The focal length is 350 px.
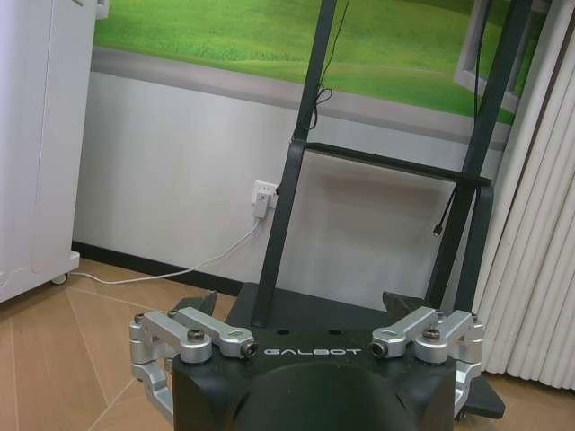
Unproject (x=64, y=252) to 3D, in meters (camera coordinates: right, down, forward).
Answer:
(-0.654, 0.103, 1.046)

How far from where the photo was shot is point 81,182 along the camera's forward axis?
129.1 cm

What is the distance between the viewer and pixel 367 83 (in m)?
1.132

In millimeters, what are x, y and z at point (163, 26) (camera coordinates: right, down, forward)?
(-402, -646, 1173)

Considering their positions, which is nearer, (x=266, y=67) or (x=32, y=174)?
(x=32, y=174)

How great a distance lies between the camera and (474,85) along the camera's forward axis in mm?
1061

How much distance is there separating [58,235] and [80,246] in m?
0.354

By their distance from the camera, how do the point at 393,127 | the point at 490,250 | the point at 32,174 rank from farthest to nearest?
the point at 393,127, the point at 490,250, the point at 32,174

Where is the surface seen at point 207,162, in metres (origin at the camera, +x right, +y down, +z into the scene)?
(-0.265, -0.197, 1.232)

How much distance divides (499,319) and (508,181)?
16.24 inches

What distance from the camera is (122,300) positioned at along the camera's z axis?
110.0 centimetres

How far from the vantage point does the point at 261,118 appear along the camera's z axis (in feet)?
3.896

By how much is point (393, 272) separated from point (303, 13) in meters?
0.911

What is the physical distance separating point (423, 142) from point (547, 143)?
1.083 feet

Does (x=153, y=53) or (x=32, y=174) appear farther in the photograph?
(x=153, y=53)

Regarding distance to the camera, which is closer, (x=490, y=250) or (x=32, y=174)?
(x=32, y=174)

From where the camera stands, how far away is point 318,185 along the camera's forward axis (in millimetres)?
1205

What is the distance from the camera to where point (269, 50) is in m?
1.149

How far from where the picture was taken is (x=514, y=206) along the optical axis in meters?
1.005

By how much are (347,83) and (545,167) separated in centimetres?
62.6

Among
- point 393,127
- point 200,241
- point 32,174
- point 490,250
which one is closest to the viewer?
point 32,174

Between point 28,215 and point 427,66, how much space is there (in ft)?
3.983

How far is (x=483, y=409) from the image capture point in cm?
79.8
